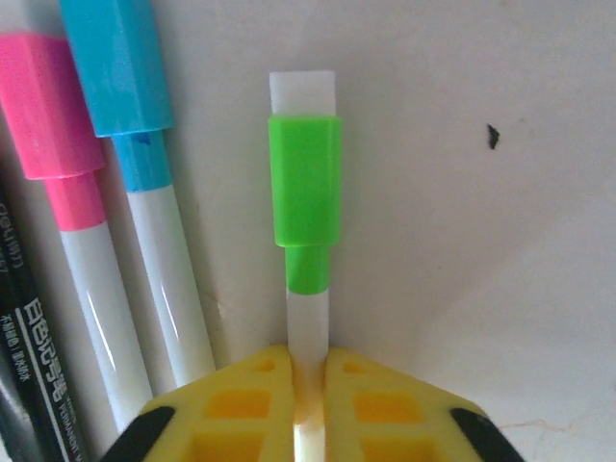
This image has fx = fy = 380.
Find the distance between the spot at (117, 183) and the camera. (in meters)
Maybe 0.080 m.
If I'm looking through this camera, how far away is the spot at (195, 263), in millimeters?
Approximately 86 mm.
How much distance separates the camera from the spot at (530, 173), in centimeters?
7.6 cm from the camera.
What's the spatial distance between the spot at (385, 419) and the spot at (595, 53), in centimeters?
The distance is about 7.8 cm.
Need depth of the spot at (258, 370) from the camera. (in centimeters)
It's roughly 7.8 cm from the lens.
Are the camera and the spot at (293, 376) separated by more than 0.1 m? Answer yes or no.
No
